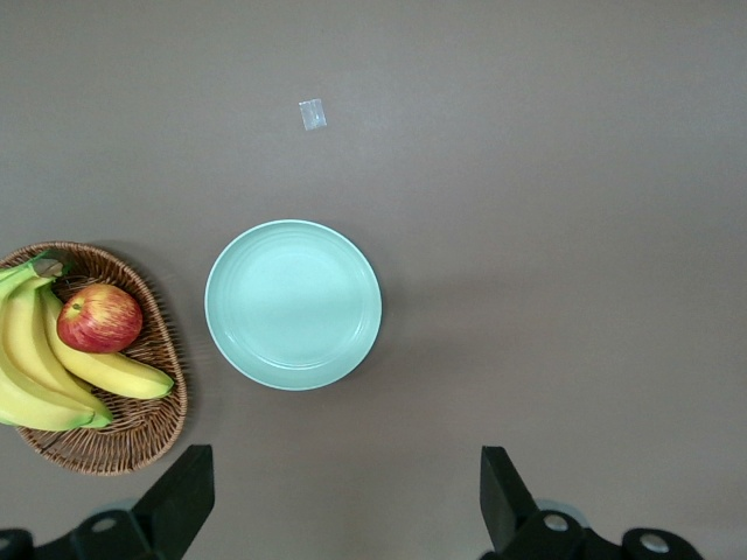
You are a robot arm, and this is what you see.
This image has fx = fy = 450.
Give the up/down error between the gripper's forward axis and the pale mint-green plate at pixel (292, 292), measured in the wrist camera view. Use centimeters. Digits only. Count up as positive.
+2.2
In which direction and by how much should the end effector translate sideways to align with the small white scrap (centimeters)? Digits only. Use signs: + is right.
-6.1
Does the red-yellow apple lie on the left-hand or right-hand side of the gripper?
left
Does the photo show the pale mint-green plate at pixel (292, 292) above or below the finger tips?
above
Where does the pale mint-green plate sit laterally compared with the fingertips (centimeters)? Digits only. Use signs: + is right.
-8.9
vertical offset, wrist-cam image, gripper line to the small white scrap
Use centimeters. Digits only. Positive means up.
+22.2
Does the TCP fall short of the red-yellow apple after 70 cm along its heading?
no
